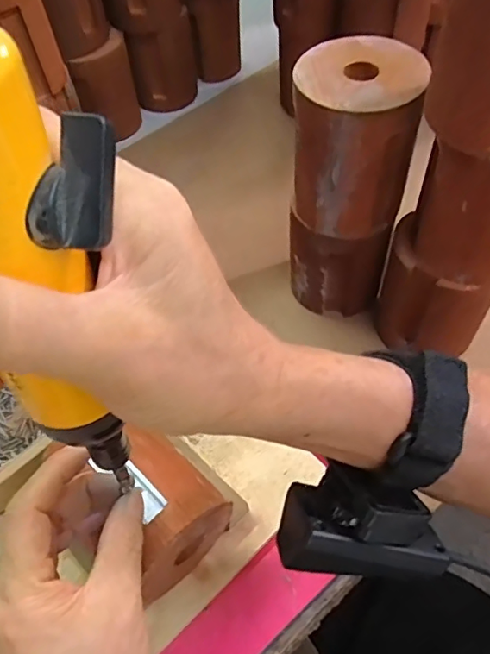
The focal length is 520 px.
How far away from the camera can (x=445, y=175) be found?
11.55 inches

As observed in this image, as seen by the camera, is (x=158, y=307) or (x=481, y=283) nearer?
(x=158, y=307)

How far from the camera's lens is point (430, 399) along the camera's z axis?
202 millimetres

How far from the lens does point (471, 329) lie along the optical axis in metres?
0.40

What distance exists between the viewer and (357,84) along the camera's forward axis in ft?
0.98

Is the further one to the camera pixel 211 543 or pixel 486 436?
pixel 211 543

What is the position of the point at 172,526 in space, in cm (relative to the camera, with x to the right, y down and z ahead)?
(-3.9, 11.0, 28.6)

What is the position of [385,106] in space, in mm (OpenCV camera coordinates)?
(76, -119, 282)

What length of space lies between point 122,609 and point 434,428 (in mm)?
158

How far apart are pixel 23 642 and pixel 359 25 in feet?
1.70

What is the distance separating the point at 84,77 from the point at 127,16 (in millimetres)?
75

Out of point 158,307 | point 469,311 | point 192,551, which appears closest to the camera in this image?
point 158,307

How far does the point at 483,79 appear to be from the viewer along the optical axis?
0.23 m

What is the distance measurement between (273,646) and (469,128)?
320 millimetres

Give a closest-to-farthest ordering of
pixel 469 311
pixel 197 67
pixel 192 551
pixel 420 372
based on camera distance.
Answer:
1. pixel 420 372
2. pixel 192 551
3. pixel 469 311
4. pixel 197 67

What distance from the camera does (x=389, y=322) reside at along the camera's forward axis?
41.4 centimetres

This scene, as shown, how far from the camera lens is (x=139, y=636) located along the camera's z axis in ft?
0.76

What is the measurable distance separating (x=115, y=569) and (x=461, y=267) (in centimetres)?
26.2

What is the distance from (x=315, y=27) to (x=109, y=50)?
0.680 ft

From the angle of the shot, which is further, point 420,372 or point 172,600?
point 172,600

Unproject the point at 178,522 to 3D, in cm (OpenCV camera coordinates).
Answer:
(-3.7, 10.8, 28.7)

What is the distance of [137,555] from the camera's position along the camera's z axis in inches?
9.83

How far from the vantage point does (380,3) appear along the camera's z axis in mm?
445
